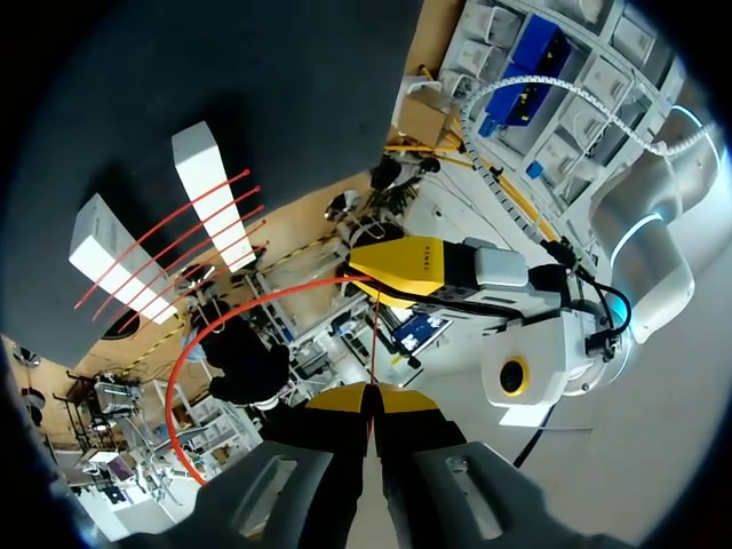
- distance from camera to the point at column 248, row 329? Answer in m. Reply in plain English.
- In camera coordinates, the point at column 248, row 329 has a depth of 1.417 metres.
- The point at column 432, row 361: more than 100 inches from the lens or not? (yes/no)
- yes
